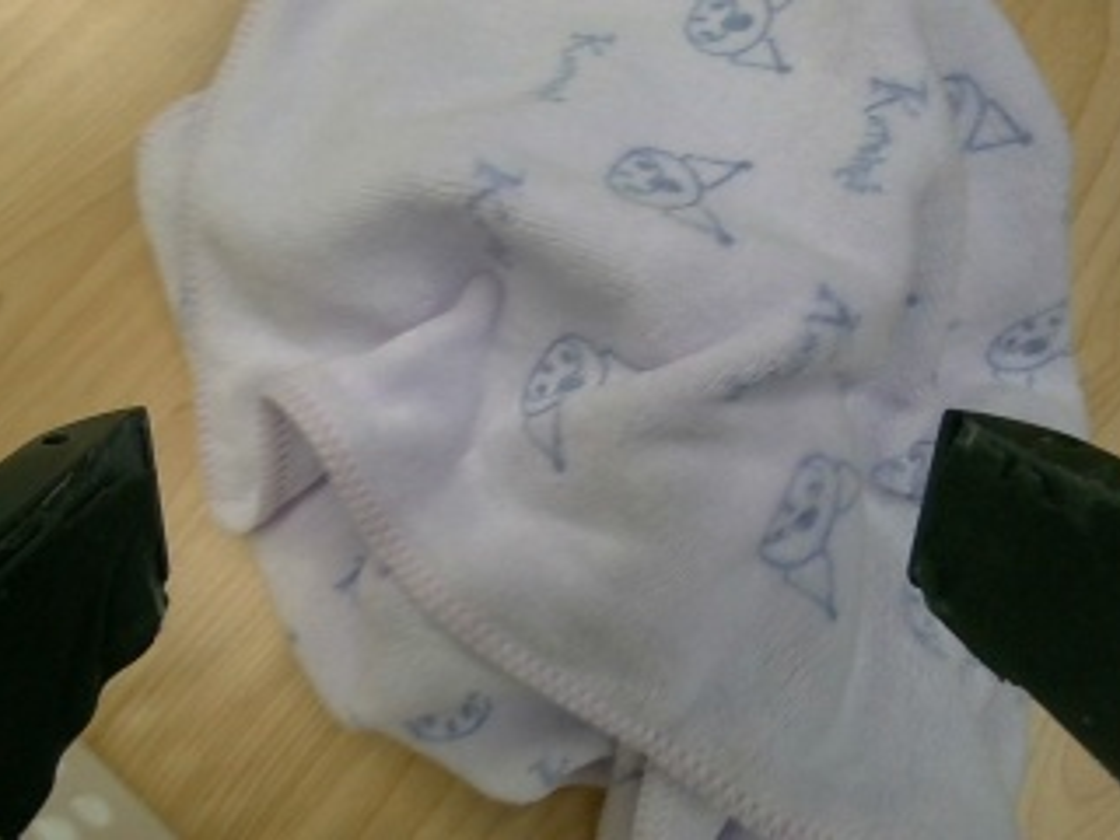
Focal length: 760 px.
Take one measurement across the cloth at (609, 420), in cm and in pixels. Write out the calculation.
Real span ≈ 21.2 cm
Opposite edges: (201, 420), (1086, 420)
Span in the image = 1086 - 201 = 885 px
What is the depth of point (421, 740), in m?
0.158
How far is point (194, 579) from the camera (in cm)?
19.1
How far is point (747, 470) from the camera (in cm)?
12.8
